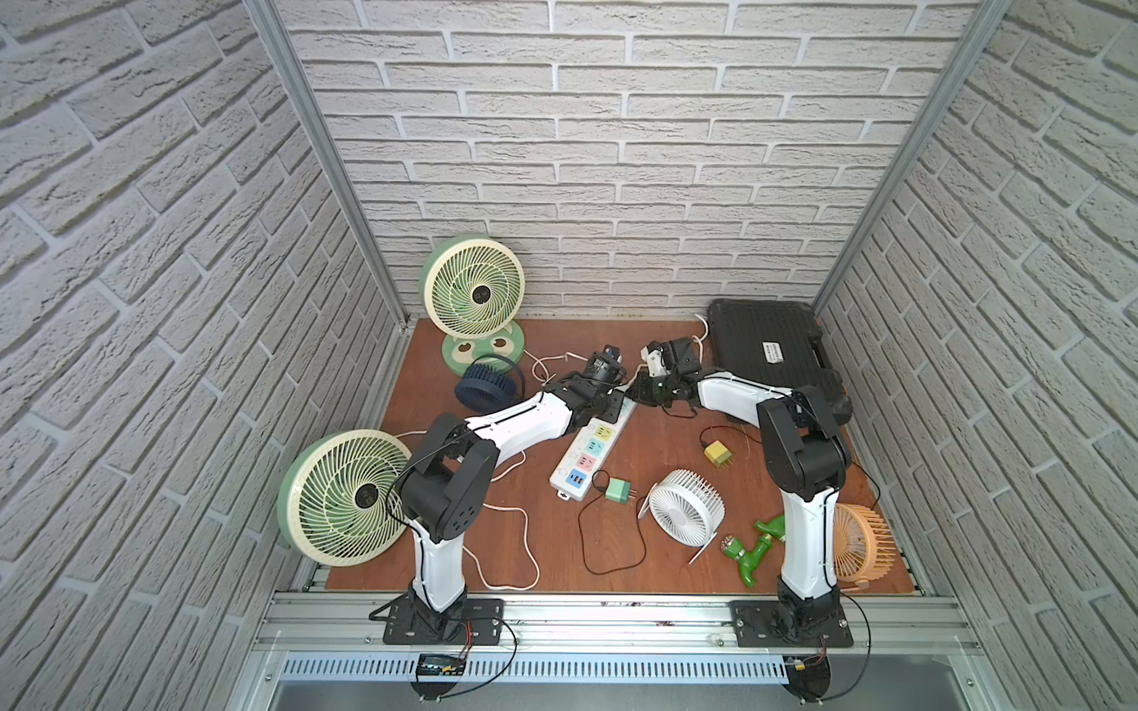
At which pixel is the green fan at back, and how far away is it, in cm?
(473, 285), 93.0 cm
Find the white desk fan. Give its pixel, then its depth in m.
(686, 508), 0.767 m
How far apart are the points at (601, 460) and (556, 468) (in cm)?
10.0
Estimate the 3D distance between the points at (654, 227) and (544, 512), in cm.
70.4
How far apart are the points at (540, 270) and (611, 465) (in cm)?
53.7
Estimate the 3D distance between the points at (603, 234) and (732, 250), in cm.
33.5
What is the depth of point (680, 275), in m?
1.155
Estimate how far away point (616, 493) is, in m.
0.884
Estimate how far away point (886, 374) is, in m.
0.958
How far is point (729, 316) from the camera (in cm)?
115.3
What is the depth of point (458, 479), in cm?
49.2
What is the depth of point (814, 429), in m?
0.613
